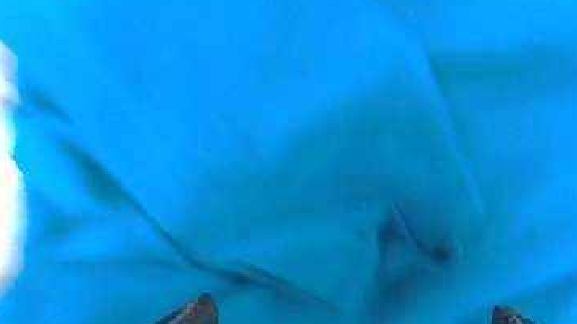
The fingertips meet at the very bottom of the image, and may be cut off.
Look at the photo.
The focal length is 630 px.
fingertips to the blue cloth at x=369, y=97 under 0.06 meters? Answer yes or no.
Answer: No
